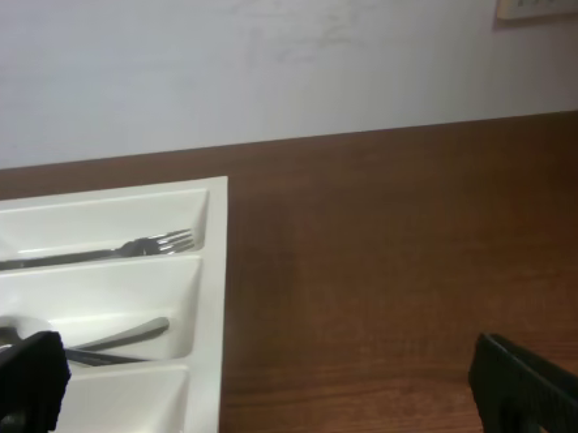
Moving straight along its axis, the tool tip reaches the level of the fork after 29 centimetres.
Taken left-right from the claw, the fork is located 9 centimetres left.
